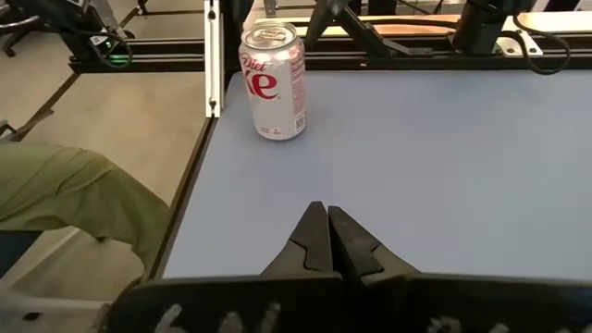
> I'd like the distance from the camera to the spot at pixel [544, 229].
Around 0.275 m.
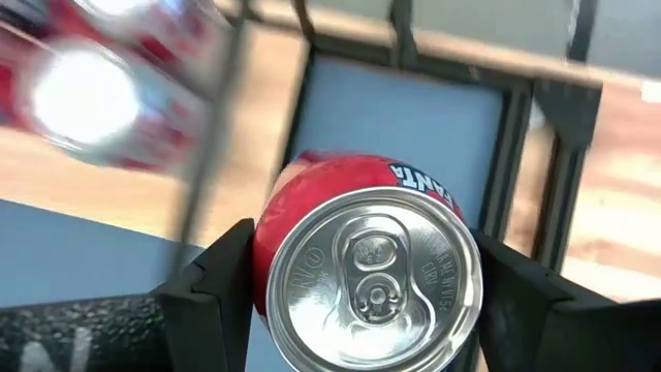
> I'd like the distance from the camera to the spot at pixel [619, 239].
Around 0.268 m.
